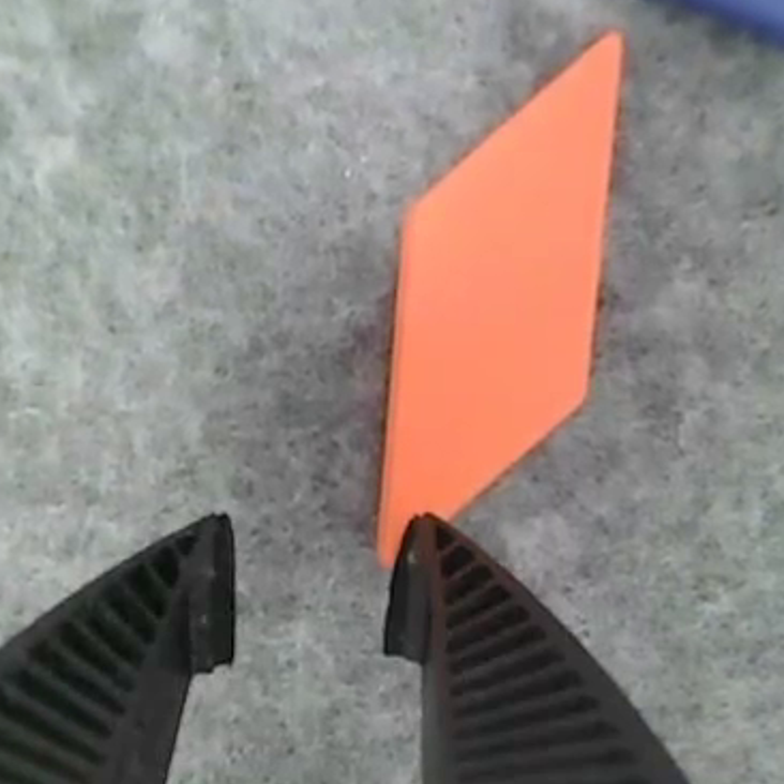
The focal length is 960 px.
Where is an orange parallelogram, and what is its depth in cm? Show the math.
Location: (500, 264)
Edges: (400, 288), (594, 308)
Span in the image = √((594 - 400)² + (308 - 288)²) = 195 px
Real span ≈ 2.6 cm
Depth = focal length × real span / span in the image = 960 × 2.6 / 195 = 12.8 cm
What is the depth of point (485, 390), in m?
0.13
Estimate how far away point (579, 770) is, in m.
0.08
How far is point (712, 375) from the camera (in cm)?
13.7
